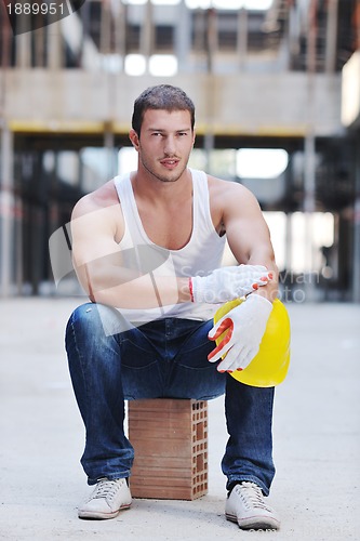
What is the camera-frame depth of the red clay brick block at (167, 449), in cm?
335.9
